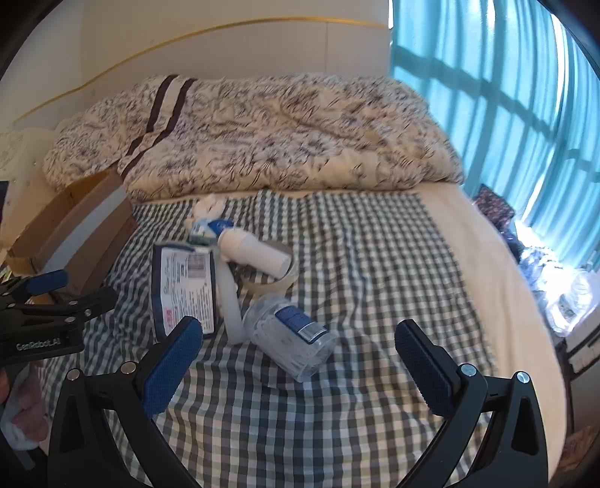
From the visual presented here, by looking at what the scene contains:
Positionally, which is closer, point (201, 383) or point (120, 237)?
point (201, 383)

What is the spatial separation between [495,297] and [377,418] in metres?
0.264

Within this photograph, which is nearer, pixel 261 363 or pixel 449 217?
pixel 261 363

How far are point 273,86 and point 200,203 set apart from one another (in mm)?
543

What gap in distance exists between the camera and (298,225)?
0.403 m

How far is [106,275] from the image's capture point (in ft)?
1.038

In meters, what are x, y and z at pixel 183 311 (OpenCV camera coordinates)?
(-0.129, 0.066, 0.229)

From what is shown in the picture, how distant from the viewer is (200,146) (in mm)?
551

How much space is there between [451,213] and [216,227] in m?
0.468

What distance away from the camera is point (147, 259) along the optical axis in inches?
13.81

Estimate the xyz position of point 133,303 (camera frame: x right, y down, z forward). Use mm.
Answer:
(-253, 79, 281)

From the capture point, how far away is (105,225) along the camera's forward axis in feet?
1.005

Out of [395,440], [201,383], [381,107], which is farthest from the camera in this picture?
[381,107]

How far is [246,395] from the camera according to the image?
0.201m

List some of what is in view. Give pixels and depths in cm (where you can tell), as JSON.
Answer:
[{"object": "white bottle", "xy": [255, 250], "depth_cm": 27.9}, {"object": "open cardboard box", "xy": [71, 229]}, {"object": "white tube", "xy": [231, 304], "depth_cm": 25.7}, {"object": "tape roll", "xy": [279, 284], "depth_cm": 29.3}, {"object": "printed packet", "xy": [186, 285], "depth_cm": 23.9}, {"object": "blue label", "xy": [293, 318], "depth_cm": 21.4}]

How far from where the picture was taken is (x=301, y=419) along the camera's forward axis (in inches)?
7.18

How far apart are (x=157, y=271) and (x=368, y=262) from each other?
282 millimetres

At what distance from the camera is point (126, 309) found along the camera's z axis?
10.62 inches
